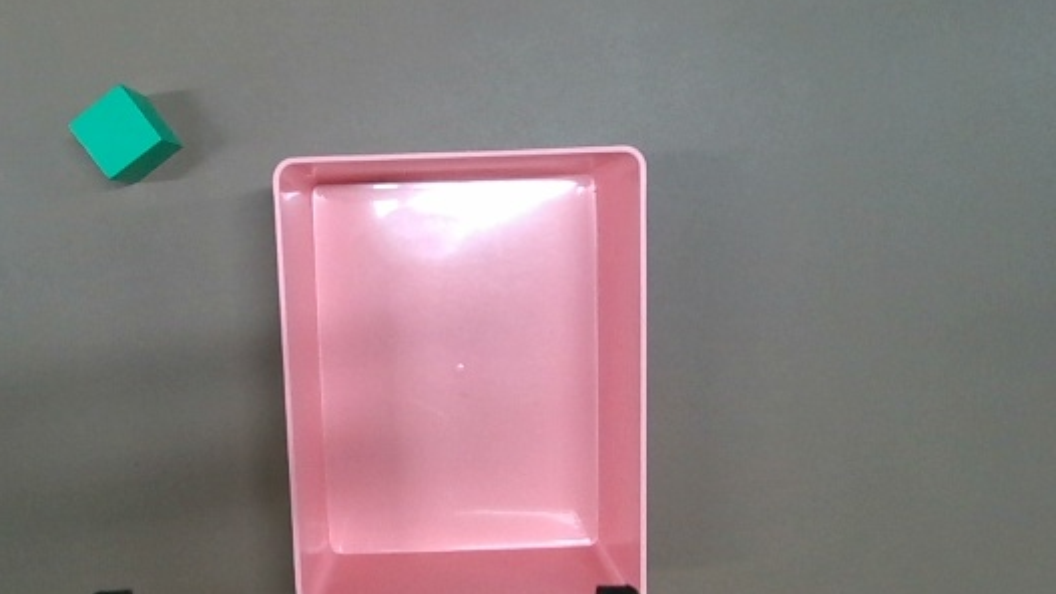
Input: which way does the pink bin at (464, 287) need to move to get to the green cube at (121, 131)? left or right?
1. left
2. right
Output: 1
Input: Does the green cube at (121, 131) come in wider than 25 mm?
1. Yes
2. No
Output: 1
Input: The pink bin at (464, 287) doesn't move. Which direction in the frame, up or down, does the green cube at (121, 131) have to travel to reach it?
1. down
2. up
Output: 1
